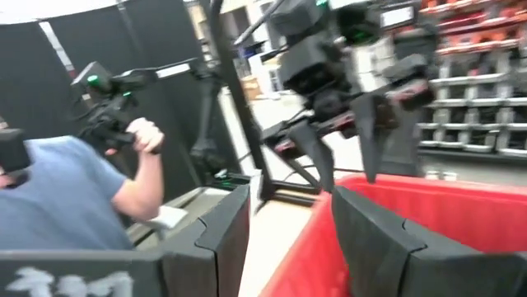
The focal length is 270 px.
how far from the bin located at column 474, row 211 are the gripper tips right now
Answer in inches. No need to be exact. Tell me briefly.
Around 14 inches, I'd say.

